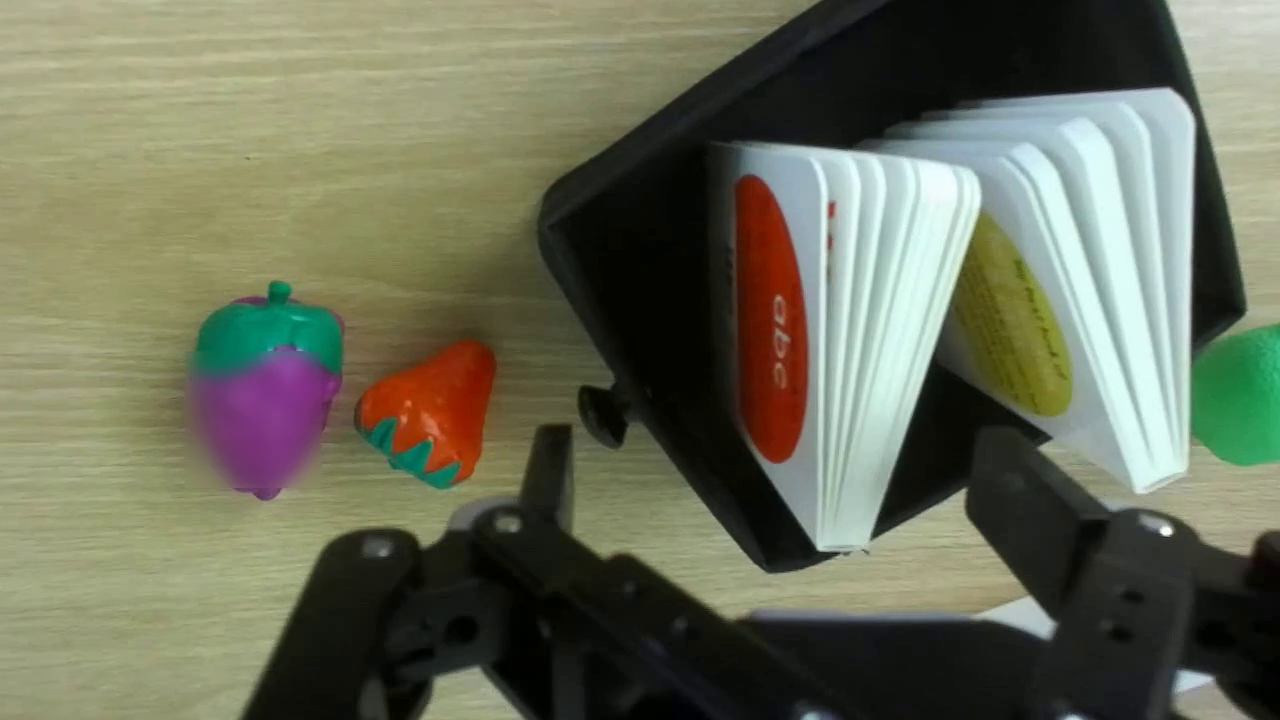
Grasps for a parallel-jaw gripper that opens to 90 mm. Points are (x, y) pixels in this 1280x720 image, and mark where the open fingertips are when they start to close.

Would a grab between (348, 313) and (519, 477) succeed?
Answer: No

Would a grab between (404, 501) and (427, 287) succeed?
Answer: Yes

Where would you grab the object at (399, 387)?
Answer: [[405, 321], [458, 494]]

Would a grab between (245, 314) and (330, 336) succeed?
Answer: No

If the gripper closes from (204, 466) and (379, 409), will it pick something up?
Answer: No

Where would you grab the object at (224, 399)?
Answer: [[172, 387], [385, 334]]

